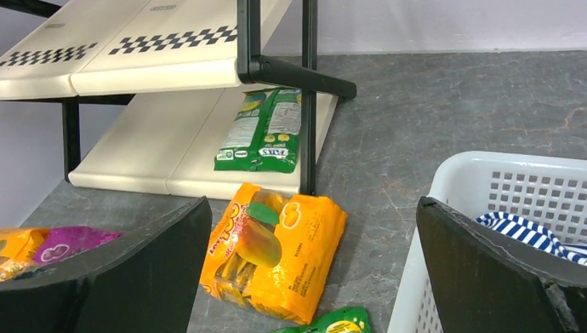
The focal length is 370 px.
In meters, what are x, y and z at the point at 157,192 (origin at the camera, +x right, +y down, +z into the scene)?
(-0.219, 0.043, 0.610)

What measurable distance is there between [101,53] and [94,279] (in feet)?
1.546

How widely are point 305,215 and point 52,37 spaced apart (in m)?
0.487

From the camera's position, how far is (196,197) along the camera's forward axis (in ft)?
1.901

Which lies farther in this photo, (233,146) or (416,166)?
(233,146)

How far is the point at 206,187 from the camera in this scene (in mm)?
557

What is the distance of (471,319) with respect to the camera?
3.73 inches

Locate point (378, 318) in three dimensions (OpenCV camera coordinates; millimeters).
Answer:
(89, 159, 378)

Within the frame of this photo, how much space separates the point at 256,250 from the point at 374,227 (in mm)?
149

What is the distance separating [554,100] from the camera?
48.7 cm

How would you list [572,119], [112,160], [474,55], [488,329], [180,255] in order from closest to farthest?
[488,329], [180,255], [572,119], [474,55], [112,160]

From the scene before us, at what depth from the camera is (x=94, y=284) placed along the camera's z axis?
0.243 ft

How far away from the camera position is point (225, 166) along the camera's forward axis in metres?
0.564

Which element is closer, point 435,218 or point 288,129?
point 435,218

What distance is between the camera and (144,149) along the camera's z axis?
26.30 inches

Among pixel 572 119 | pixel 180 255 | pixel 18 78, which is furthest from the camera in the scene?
pixel 18 78

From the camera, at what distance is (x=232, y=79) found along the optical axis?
1.151ft

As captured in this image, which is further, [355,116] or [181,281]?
[355,116]

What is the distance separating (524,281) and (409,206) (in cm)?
39.6

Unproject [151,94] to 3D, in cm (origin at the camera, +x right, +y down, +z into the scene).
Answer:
(-29.7, -15.0, 78.7)

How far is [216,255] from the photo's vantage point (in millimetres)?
432

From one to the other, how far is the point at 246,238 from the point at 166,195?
0.793 feet

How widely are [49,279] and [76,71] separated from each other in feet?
1.503
